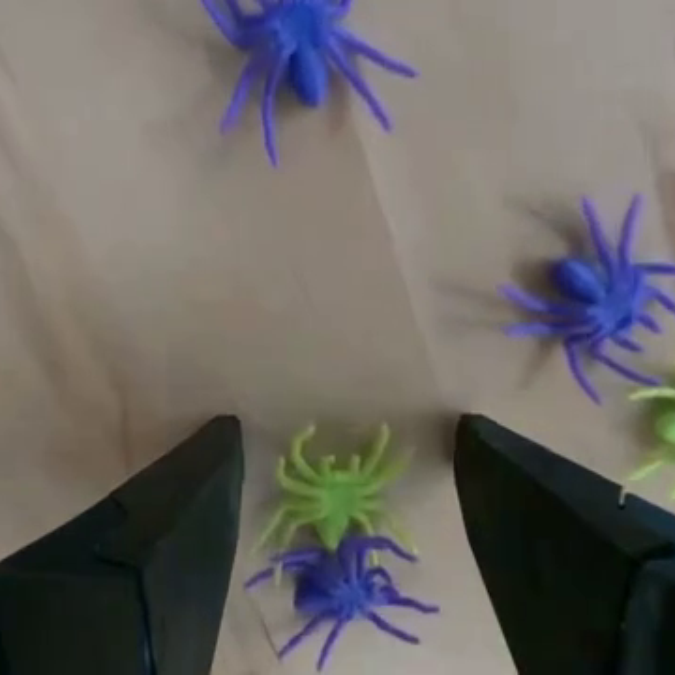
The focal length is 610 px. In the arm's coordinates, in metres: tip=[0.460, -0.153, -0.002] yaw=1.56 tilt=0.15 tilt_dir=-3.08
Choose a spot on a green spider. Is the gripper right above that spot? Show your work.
Green spider: pixel (332, 490)
Going straight down, the gripper lands at: (357, 440)
Offset right in the image ≈ -0.004 m
Offset up in the image ≈ -0.009 m
Image right, in the arm's axes = (cos(yaw), sin(yaw)) = (cos(1.56), sin(1.56)) = (0.011, 1.000)
Image up, in the arm's axes = (-sin(yaw), cos(yaw)) = (-1.000, 0.011)
Move = offset right × image right + offset up × image up = -0.004 × (0.011, 1.000) + (-0.009) × (-1.000, 0.011) = (0.009, -0.004) m
Target = tip + move = (0.460, -0.153) + (0.009, -0.004) = (0.469, -0.157) m
Distance to move = √(0.009² + (-0.004)²) = 0.010 m
Lined up (within 0.02 m)? 0.010 < 0.02, so yes
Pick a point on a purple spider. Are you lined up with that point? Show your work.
Purple spider: pixel (340, 582)
Going straight down, the gripper lands at: (357, 440)
Offset right in the image ≈ -0.003 m
Offset up in the image ≈ -0.029 m
Image right, in the arm's axes = (cos(yaw), sin(yaw)) = (cos(1.56), sin(1.56)) = (0.011, 1.000)
Image up, in the arm's axes = (-sin(yaw), cos(yaw)) = (-1.000, 0.011)
Move = offset right × image right + offset up × image up = -0.003 × (0.011, 1.000) + (-0.029) × (-1.000, 0.011) = (0.029, -0.003) m
Target = tip + move = (0.460, -0.153) + (0.029, -0.003) = (0.489, -0.156) m
Distance to move = √(0.029² + (-0.003)²) = 0.029 m
Lined up (within 0.02 m)? 0.029 ≥ 0.02, so no
